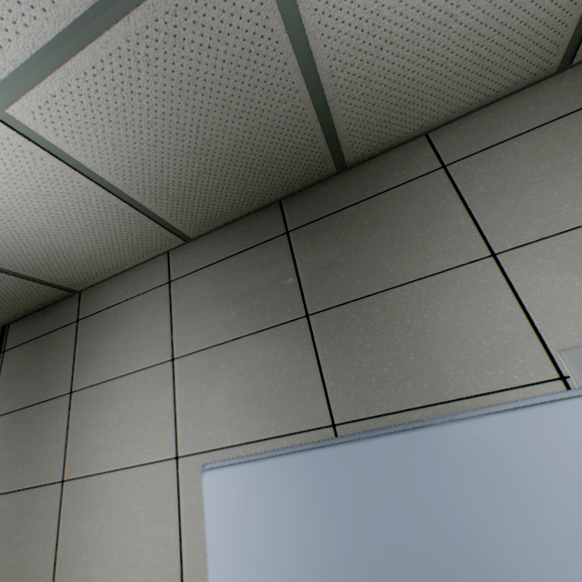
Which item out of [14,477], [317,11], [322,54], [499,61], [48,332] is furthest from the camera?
[48,332]

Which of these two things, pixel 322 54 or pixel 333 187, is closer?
pixel 322 54

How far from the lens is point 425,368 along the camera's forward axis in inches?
44.9

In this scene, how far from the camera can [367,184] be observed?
1492mm

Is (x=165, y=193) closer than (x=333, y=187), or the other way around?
(x=165, y=193)

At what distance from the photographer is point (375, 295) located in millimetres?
1305

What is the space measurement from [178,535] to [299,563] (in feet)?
2.26

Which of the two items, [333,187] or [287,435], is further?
[333,187]

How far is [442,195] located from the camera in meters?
1.33

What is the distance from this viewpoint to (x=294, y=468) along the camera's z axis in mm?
1030

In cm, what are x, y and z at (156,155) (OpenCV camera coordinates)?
(-57, -58, 125)

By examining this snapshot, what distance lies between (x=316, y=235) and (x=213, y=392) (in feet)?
3.14

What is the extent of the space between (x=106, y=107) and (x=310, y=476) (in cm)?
148

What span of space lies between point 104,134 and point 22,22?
13.6 inches

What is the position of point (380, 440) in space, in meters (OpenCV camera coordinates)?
(0.30, 0.50, 0.98)

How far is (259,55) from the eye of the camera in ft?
3.23

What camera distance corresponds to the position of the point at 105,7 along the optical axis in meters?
0.82

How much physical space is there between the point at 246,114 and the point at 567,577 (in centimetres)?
175

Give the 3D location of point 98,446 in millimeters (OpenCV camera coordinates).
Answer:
(-1080, 876, 1634)

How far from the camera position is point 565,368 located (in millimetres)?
985

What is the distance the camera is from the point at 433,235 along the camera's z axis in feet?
4.22

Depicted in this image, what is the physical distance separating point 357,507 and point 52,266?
2055 mm

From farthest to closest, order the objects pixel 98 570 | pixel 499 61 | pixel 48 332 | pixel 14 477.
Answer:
pixel 48 332
pixel 14 477
pixel 98 570
pixel 499 61
